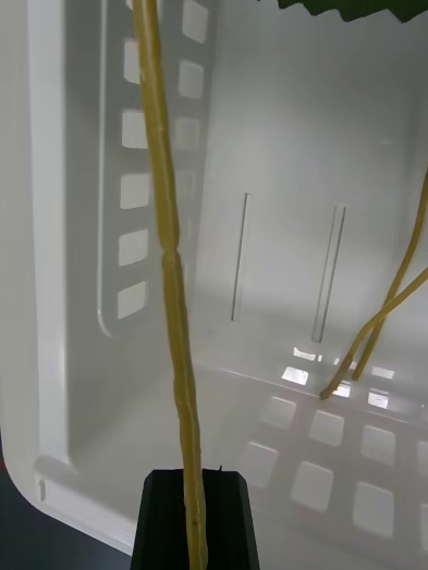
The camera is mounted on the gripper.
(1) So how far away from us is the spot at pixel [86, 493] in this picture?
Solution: ~17.5 centimeters
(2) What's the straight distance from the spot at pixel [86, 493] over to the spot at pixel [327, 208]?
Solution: ~16.9 centimeters
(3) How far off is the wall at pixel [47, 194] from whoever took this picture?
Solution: ~15.0 centimeters
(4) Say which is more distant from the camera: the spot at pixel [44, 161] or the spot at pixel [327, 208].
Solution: the spot at pixel [327, 208]
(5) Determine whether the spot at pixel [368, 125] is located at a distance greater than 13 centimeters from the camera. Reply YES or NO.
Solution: YES
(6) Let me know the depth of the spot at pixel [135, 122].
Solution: ~17.1 centimeters
